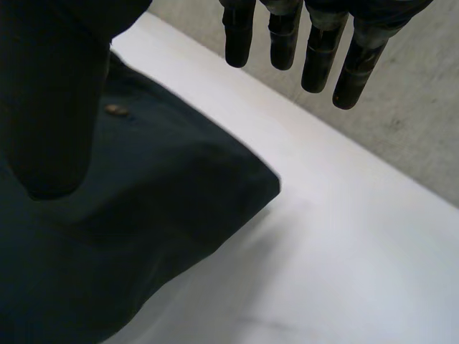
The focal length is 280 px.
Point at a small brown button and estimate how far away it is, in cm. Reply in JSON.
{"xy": [115, 110], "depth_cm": 21.5}
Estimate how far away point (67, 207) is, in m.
0.15
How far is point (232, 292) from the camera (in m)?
0.20
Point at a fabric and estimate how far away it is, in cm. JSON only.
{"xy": [173, 185], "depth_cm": 17.8}
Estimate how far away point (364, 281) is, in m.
0.26
